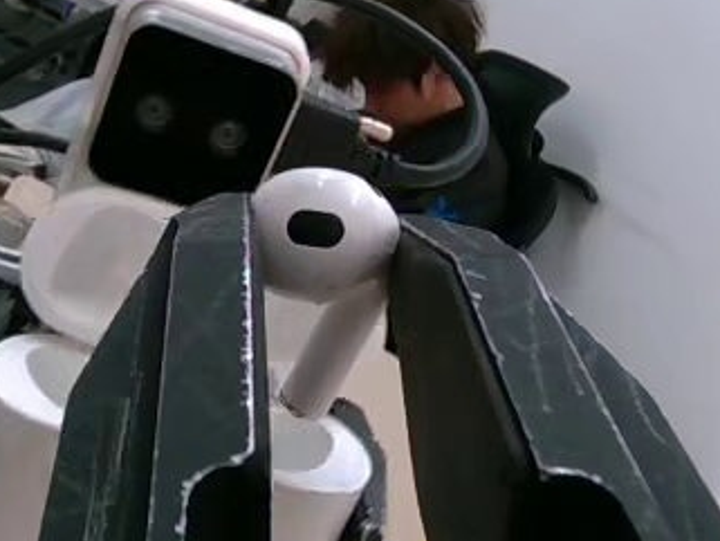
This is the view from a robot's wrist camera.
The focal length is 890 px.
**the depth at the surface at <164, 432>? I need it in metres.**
0.061 metres or so.

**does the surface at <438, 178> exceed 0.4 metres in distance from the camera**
no

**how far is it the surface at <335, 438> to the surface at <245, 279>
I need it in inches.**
Close to 3.0 inches.

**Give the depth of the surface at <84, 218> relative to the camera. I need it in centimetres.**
I'd say 16.3 centimetres.

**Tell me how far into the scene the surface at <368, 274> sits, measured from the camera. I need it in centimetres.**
About 10.3 centimetres.

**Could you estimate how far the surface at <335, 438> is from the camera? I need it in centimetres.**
Around 14.8 centimetres.

